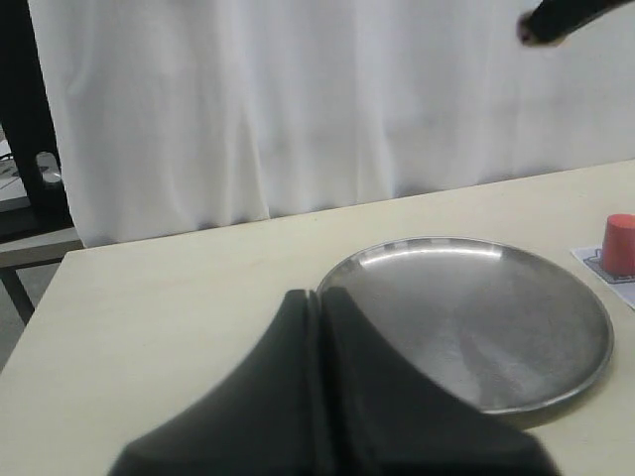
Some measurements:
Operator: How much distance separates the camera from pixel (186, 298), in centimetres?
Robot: I'd estimate 53.0cm.
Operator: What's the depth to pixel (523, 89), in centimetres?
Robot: It's 69.5cm away.
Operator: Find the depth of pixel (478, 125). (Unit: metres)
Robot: Estimated at 0.708m.
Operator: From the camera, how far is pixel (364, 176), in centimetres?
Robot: It's 70.6cm away.
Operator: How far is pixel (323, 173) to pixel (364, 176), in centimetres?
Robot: My estimate is 6.0cm.
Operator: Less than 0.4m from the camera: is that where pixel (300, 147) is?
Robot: no
